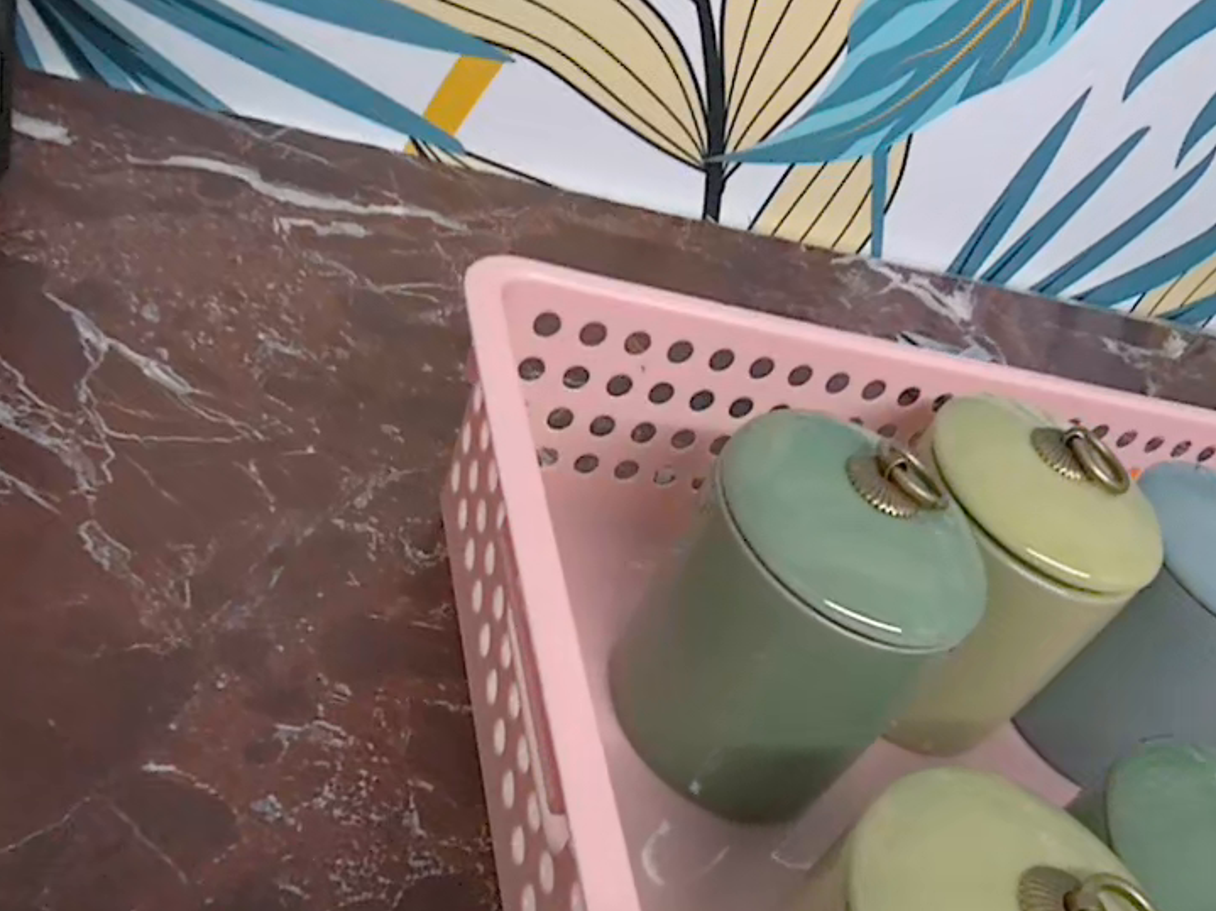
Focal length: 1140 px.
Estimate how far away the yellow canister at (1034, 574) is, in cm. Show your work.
Real span ≈ 8.7 cm
Endpoints: (1017, 711), (1055, 421)
Apparent span = √((1055 - 1017)² + (711 - 421)²) = 292 px
Distance from the camera = focal length × real span / apparent span = 1140 × 8.7 / 292 = 34.0 cm
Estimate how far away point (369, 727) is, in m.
0.312
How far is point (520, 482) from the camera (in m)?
0.267
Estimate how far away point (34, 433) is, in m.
0.329
